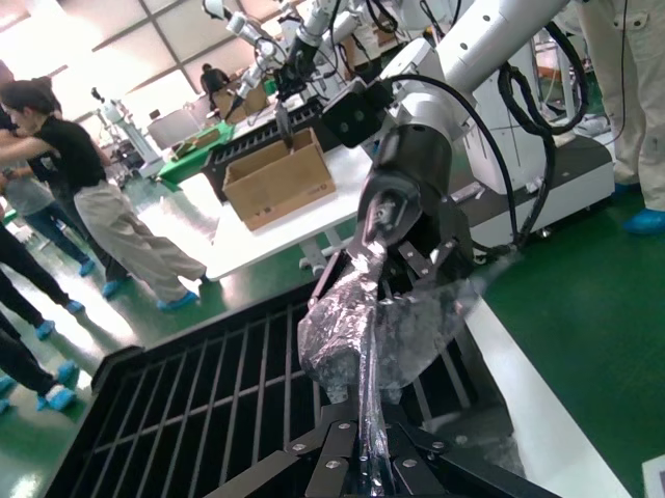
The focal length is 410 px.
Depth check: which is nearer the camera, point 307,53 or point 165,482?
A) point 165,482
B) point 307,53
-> A) point 165,482
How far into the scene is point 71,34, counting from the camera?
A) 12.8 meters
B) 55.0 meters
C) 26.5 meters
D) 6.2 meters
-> D) 6.2 meters
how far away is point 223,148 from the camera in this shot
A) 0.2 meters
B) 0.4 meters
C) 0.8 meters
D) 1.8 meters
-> D) 1.8 meters
